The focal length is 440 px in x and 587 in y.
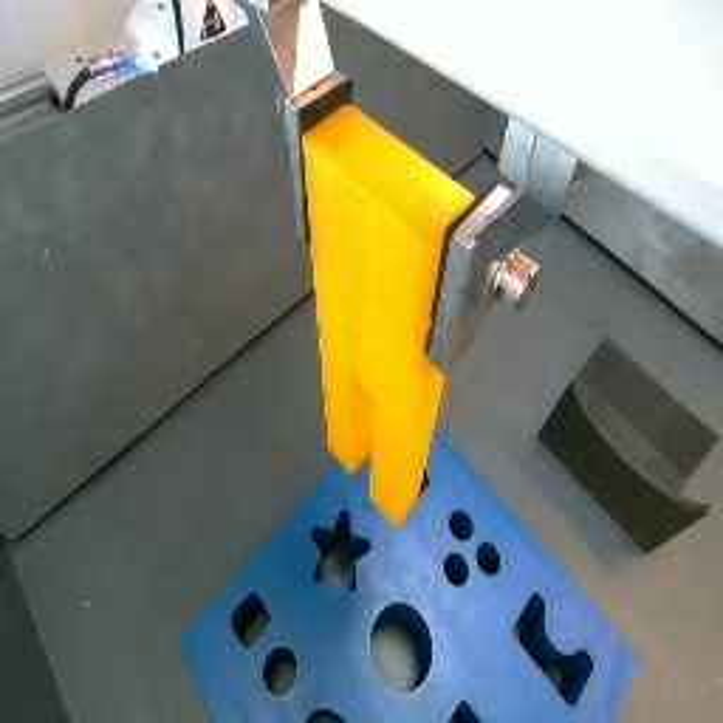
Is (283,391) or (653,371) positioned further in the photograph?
(653,371)

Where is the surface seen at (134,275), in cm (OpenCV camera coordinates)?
(-19.4, -5.9, 39.0)

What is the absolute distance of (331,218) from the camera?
0.469 feet

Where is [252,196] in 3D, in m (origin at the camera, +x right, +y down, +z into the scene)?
(-0.100, -0.126, 0.441)

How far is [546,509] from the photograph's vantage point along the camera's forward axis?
0.40 m

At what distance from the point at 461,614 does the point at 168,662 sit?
0.724 feet

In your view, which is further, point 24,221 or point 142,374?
point 142,374

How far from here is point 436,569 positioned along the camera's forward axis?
0.32 meters

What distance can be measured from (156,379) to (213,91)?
20.8 centimetres

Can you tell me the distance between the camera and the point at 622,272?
0.54 metres

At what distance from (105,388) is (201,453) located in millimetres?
92

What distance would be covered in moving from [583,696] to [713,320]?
1.218 ft

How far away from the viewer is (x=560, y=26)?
66mm

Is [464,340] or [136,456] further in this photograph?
[136,456]

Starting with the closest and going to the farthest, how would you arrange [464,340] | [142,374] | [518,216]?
[518,216] < [464,340] < [142,374]

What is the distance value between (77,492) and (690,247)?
2.090ft

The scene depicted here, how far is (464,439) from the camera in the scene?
426mm

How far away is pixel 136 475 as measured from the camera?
39.3cm

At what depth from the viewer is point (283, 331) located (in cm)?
46.9

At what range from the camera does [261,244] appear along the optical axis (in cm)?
45.0

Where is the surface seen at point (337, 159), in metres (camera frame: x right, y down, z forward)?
(-0.005, -0.046, 0.131)

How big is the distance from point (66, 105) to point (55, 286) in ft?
1.14

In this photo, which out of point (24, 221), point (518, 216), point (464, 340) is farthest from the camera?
point (24, 221)
